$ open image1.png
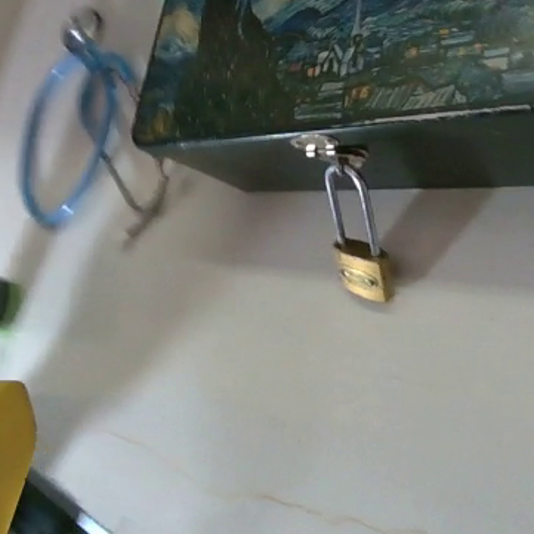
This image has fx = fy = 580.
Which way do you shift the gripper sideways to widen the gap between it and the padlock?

left

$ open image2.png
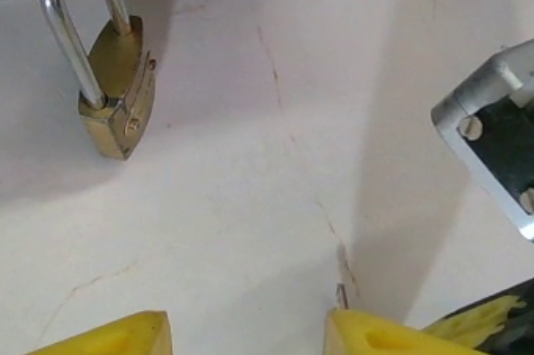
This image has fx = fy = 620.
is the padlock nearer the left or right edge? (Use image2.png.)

left

